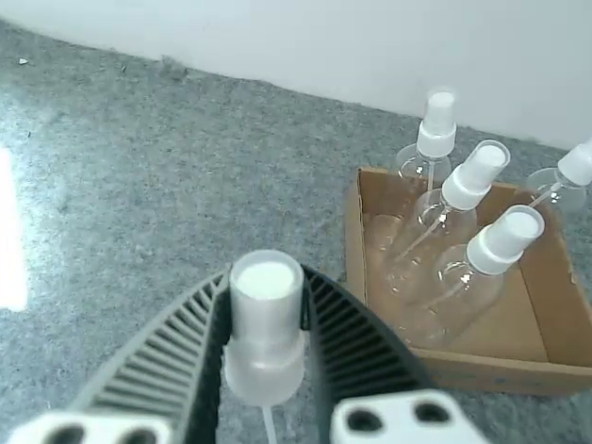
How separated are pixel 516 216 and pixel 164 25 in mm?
489

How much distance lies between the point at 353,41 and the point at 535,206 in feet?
0.891

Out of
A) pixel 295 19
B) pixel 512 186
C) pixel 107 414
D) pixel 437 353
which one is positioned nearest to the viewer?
pixel 107 414

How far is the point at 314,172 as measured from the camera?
47.0cm

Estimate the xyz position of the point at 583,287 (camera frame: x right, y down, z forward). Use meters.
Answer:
(0.272, 0.062, 0.402)

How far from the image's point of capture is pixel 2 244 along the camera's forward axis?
37.0 centimetres

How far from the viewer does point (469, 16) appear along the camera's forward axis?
0.441m

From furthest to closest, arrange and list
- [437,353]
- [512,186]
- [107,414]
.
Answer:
[512,186] → [437,353] → [107,414]

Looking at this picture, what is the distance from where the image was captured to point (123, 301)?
13.57 inches

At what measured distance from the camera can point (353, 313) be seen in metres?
0.107

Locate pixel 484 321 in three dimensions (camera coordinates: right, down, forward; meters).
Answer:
(0.163, 0.087, 0.371)

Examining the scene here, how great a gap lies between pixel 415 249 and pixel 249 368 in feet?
0.753

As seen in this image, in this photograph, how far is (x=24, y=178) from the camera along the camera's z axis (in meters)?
0.424

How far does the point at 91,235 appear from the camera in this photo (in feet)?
1.264

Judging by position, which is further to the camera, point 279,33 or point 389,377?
point 279,33

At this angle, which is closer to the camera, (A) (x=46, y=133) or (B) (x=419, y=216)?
(B) (x=419, y=216)

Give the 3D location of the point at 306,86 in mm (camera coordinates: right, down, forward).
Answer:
(14, -176, 551)

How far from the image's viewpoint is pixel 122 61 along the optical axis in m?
0.579

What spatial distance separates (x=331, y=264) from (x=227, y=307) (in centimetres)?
27.5

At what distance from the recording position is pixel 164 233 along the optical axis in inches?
15.53

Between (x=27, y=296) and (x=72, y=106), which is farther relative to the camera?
(x=72, y=106)

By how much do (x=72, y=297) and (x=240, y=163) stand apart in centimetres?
21.3

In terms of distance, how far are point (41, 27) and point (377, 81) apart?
0.465 metres
